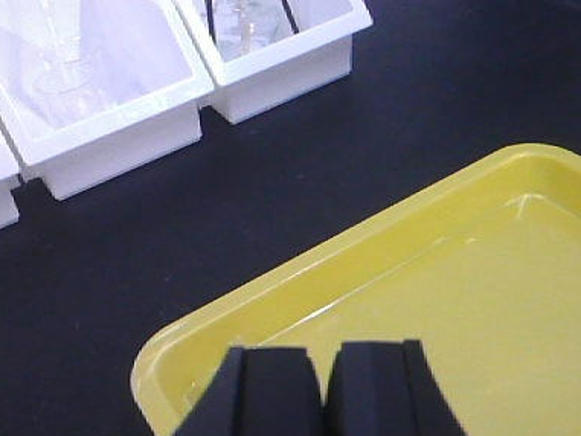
Q: Tell me how far into the scene point (424, 270) sits, measured from the camera. Give it in centimeters.
A: approx. 48.6cm
Q: Tell me how far into the scene point (526, 128) sits, measured from the camera. Give it in centimeters.
A: approx. 59.6cm
Q: Tell me how far into the scene point (162, 192) sits, measured from the camera. Give it in centimeters.
A: approx. 59.3cm
Q: Tell me how far into the scene point (351, 247) sits, measured from the camera. Give it in centimeters.
A: approx. 47.1cm
Q: Tell me how far into the scene point (227, 5) sits, measured from the camera. Give it in centimeters.
A: approx. 67.9cm
Q: Tell me how far into the scene point (520, 72) sits, measured from the camera. Give it in centimeters.
A: approx. 66.5cm
